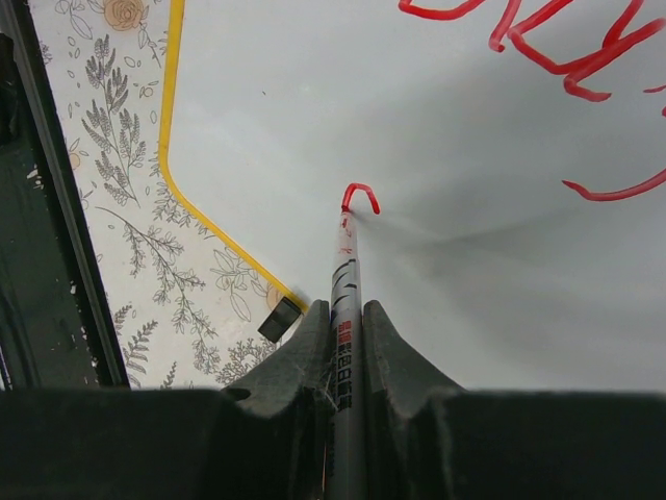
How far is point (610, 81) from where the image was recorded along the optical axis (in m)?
0.114

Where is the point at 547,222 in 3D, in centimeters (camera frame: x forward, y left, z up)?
(14.5, -7.1, 0.9)

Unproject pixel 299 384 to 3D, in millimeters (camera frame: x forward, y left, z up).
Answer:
(79, 6, -24)

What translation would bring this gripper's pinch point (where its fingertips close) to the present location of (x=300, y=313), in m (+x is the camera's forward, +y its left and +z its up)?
(0.100, 0.023, -0.015)

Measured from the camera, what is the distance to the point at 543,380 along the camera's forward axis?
0.186m

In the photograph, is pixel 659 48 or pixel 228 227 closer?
pixel 659 48

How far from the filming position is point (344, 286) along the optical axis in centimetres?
14.7

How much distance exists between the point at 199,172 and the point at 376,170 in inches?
4.25

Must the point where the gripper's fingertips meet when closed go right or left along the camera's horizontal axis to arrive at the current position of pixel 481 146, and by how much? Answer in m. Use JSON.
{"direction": "right", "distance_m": 0.043}

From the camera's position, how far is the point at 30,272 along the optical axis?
300 millimetres

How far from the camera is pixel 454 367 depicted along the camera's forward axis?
8.35 inches

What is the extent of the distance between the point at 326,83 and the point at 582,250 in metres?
0.106

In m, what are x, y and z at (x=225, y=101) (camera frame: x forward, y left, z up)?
(0.199, 0.047, 0.065)

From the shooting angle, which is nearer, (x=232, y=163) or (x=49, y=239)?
(x=232, y=163)

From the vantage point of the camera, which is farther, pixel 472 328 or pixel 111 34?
pixel 111 34

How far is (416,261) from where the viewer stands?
18.8 cm

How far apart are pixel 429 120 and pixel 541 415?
132mm

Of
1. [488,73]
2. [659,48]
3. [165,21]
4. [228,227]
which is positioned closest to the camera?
[659,48]

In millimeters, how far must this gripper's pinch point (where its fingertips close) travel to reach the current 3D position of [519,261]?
66

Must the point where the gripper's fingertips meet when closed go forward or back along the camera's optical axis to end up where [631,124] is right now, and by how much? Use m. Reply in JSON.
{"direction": "back", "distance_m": 0.033}

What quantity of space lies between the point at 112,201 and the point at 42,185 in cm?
4.9

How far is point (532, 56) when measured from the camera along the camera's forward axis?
0.122 metres

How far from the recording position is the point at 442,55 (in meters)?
0.138

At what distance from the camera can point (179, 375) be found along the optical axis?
0.948 ft

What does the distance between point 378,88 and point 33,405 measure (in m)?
0.144

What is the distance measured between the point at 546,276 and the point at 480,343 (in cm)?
4.9

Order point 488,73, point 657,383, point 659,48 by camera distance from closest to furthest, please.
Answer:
point 659,48 → point 488,73 → point 657,383
